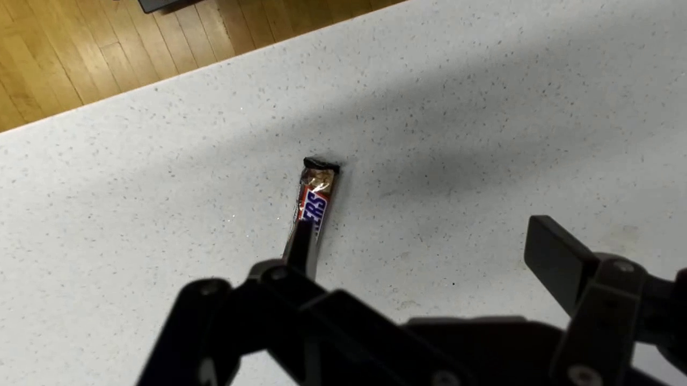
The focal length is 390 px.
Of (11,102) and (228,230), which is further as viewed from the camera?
(11,102)

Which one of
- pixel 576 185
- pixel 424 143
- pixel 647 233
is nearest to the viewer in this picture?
pixel 424 143

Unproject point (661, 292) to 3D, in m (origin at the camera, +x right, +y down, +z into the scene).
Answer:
(0.087, 0.029, 0.109)

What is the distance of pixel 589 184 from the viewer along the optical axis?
396mm

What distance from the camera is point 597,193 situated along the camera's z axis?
0.401m

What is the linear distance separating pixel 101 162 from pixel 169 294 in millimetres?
144

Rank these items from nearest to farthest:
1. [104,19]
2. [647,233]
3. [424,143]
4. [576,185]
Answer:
[424,143], [576,185], [647,233], [104,19]

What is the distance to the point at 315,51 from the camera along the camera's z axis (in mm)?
328

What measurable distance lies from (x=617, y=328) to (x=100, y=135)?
375 mm

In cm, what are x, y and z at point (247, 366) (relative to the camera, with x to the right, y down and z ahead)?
(-11.1, 19.9, 43.6)

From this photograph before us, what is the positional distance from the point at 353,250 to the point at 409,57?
192mm

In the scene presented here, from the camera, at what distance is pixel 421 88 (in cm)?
34.7

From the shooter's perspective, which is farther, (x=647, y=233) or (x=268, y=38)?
(x=268, y=38)

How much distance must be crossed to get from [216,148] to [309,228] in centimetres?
23.1

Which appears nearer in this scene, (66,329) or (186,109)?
(186,109)

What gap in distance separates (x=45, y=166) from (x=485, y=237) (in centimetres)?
41.5

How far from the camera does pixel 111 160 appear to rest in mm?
342

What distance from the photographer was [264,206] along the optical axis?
0.371 metres

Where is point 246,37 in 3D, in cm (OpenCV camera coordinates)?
(-31.2, -46.9, 121.8)

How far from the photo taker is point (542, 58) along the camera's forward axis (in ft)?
1.142

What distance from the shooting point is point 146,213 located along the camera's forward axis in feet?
1.186

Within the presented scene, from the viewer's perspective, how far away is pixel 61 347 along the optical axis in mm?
401

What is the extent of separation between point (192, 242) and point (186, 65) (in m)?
1.030
